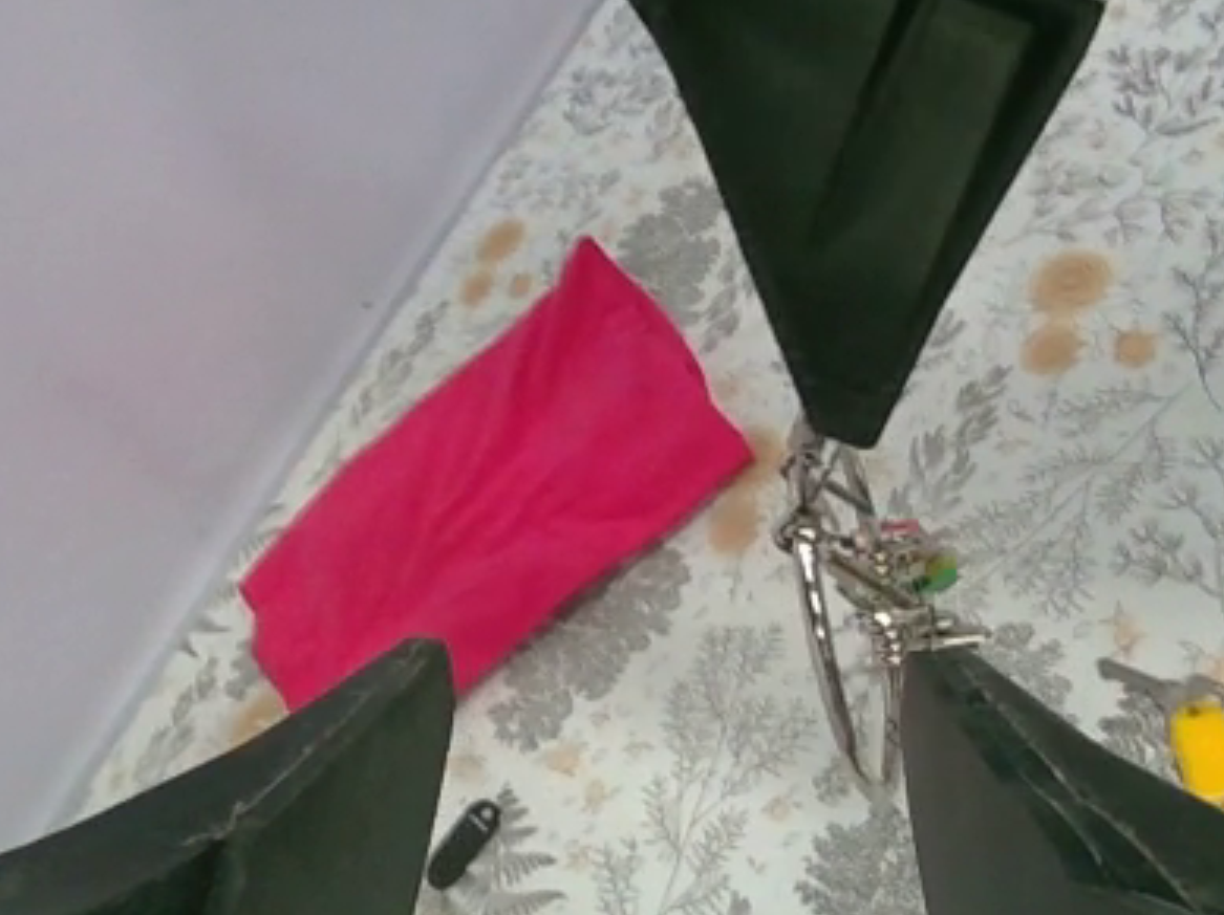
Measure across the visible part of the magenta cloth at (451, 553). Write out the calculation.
True span ≈ 29.6 cm
Edge pixels: (290, 706), (681, 336)
Span in the image = √((681 - 290)² + (706 - 336)²) = 538 px
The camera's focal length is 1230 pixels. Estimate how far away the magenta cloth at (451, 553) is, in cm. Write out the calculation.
Depth = focal length · true span / span in the image = 1230 · 29.6 / 538 = 67.7 cm
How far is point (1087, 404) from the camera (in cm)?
56.2
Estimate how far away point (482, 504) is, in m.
0.685
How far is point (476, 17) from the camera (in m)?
0.893
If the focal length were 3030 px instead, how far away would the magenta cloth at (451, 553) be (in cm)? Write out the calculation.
Depth = focal length · true span / span in the image = 3030 · 29.6 / 538 = 166.7 cm
